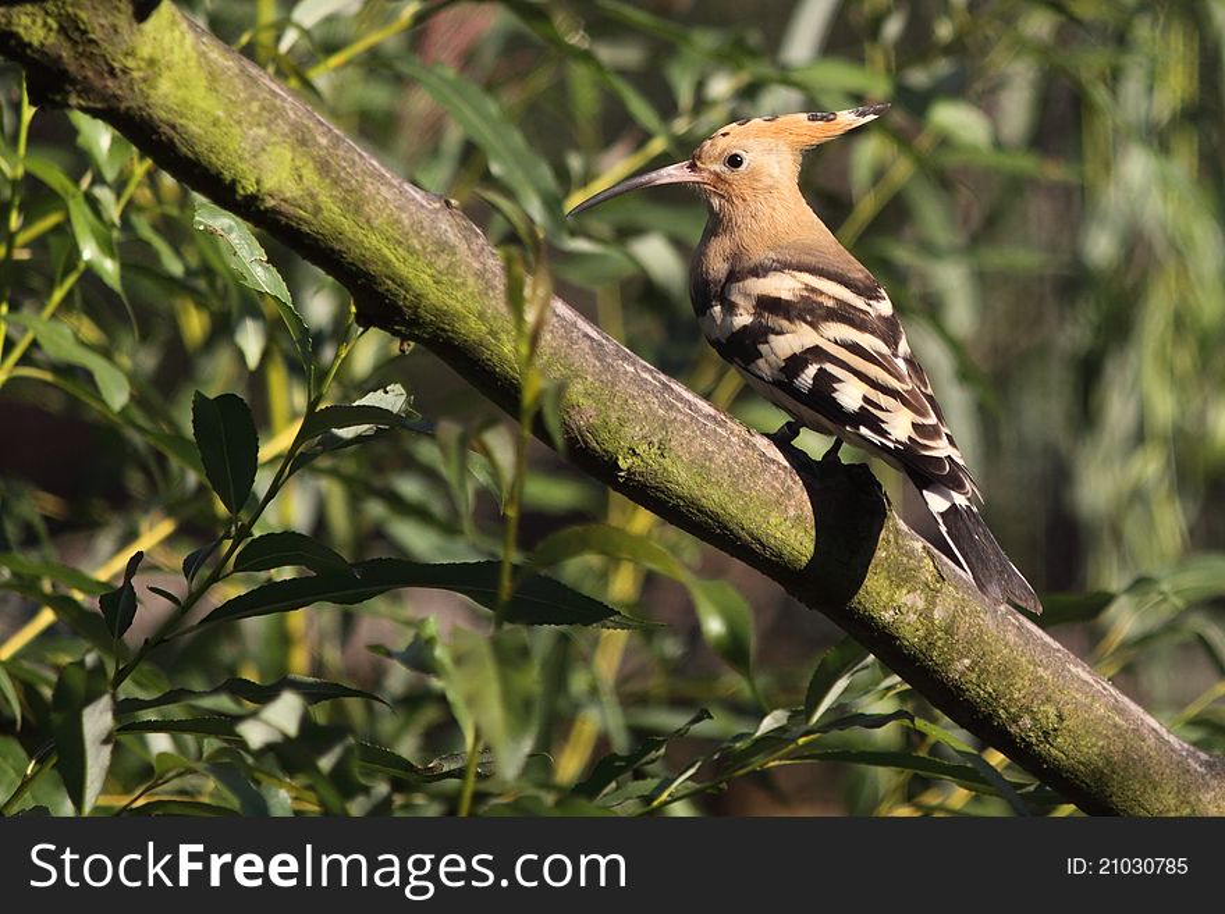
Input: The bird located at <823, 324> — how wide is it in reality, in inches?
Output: 2.6 inches
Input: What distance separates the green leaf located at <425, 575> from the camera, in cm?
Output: 68.2 centimeters
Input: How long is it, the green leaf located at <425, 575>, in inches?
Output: 4.9 inches
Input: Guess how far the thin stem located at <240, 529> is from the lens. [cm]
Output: 66.4 centimeters
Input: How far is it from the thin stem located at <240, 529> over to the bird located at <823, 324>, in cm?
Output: 34.1 centimeters
